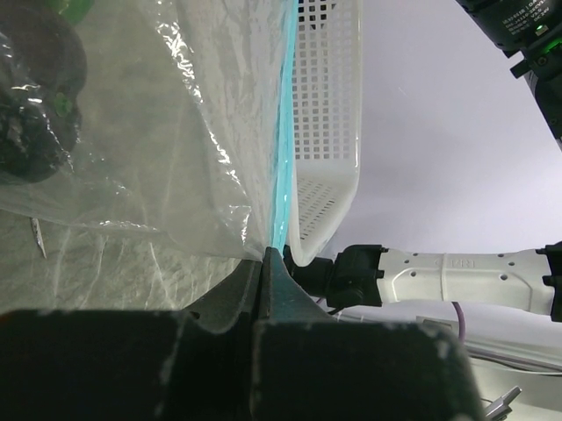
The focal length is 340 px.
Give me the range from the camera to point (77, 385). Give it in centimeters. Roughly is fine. Approx. 3 centimeters.
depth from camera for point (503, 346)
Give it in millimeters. Approx. 718 millimeters.
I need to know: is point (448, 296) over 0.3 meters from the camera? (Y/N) Y.
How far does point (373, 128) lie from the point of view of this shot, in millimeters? Approx. 723 millimeters.
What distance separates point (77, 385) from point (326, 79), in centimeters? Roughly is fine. Approx. 48 centimeters.
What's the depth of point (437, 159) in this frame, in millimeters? Approx. 691 millimeters.
